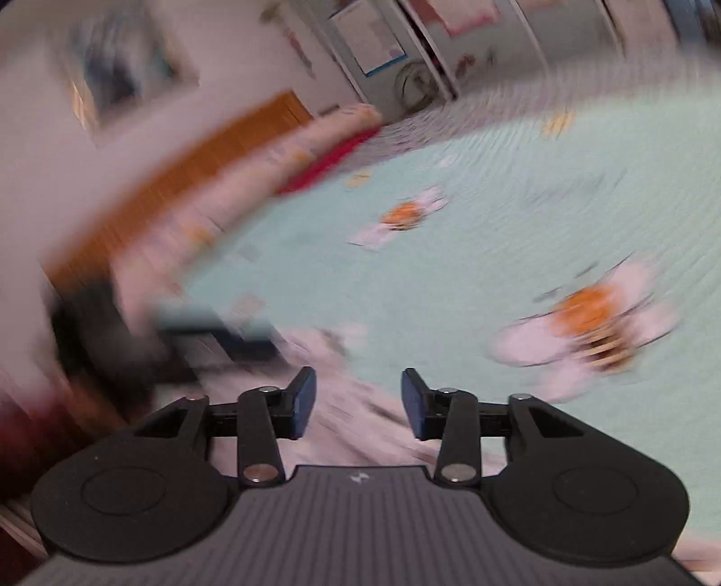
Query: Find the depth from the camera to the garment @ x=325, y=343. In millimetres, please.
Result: 339 mm.
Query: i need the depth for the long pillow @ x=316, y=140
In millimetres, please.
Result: 1480 mm.
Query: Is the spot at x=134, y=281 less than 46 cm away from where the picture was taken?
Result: No.
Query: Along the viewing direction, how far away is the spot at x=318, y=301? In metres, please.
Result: 0.425 m.
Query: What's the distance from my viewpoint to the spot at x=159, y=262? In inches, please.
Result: 40.9 in.
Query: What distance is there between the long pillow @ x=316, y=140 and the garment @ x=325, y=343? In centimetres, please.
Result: 140.2 cm.
